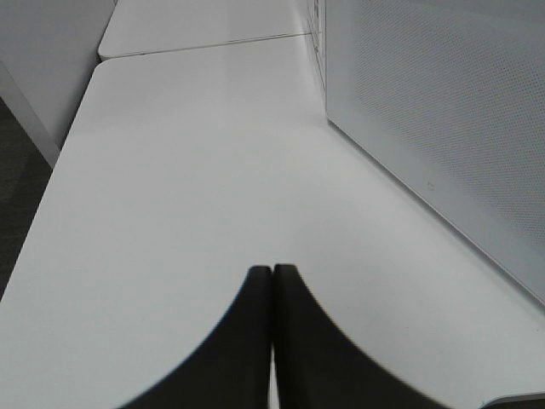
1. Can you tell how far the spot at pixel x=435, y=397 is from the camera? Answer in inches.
12.8 inches
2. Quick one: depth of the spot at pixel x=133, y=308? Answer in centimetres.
40.2 centimetres
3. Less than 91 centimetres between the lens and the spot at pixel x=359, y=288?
yep
